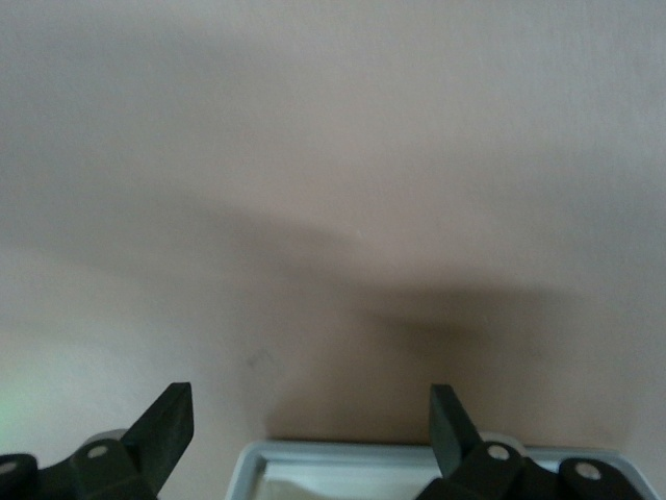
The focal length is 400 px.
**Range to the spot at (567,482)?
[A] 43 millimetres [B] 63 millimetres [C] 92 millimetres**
[C]

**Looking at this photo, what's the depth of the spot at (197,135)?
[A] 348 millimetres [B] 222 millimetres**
[B]

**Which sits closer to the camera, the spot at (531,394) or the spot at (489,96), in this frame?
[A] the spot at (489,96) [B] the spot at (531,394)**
[A]

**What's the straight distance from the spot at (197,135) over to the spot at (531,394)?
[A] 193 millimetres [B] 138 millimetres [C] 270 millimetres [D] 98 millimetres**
[C]

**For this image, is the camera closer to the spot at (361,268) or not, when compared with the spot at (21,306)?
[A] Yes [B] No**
[A]

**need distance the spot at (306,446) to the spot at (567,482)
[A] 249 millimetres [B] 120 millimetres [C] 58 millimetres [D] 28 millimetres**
[A]

